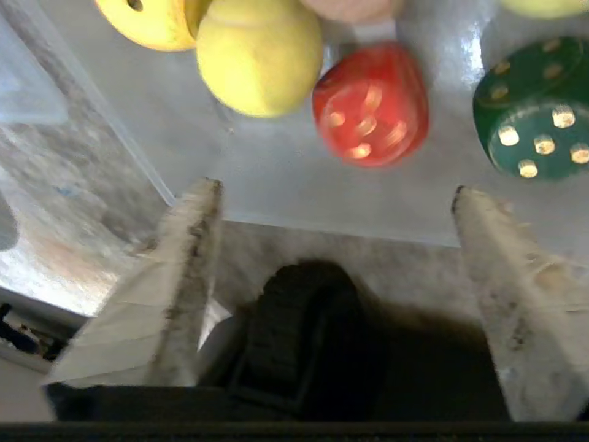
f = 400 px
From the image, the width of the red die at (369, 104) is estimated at 2.2 inches.
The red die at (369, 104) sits 7.3 inches from the camera.
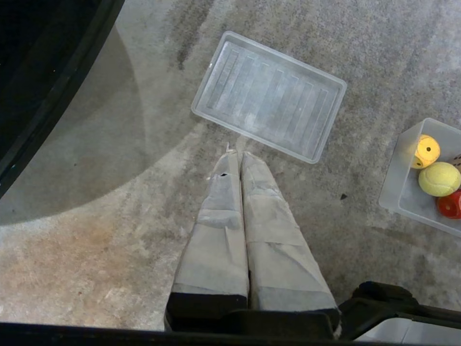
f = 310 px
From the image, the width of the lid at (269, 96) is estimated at 7.4 inches.
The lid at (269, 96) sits 24.7 inches from the camera.
